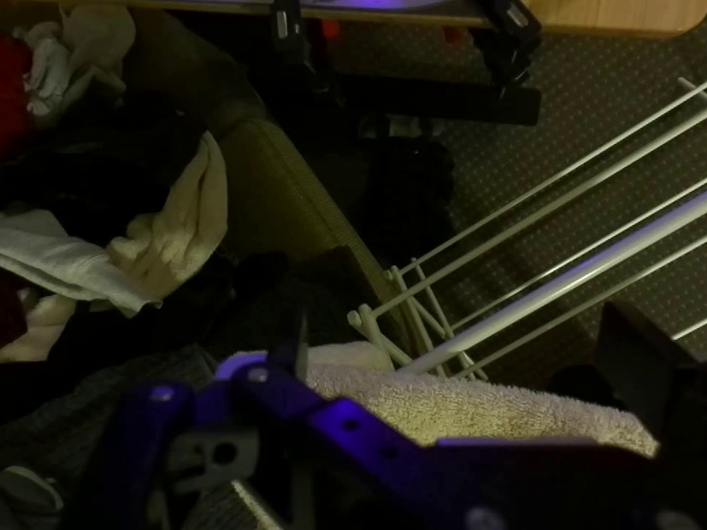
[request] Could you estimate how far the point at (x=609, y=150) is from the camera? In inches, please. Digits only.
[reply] 54.1
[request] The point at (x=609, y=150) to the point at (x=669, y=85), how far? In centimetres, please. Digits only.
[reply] 19.8
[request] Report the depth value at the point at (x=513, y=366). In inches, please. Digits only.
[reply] 56.0
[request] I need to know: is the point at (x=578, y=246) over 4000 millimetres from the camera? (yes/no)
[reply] no
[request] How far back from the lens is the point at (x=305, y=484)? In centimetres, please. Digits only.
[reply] 9.8
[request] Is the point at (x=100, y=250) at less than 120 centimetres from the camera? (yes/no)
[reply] yes
